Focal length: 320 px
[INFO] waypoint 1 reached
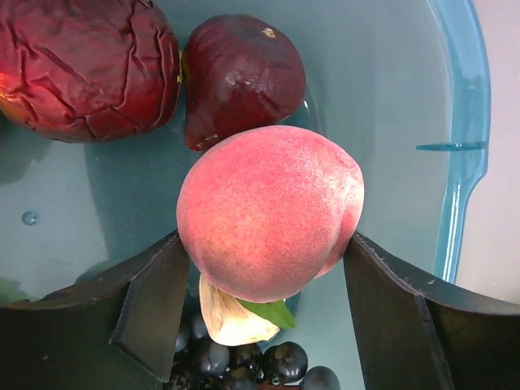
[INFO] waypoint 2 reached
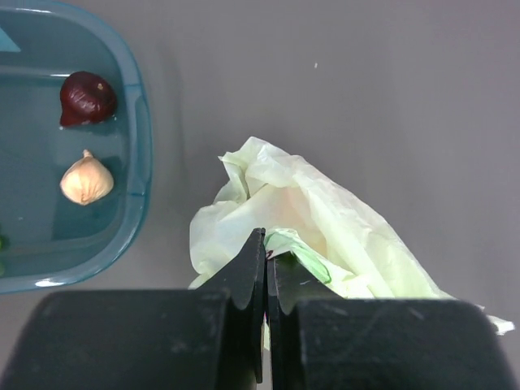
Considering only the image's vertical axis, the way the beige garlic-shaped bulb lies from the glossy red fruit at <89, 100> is down.
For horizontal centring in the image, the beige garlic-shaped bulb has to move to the right.
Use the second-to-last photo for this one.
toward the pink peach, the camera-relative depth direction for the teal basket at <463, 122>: closer
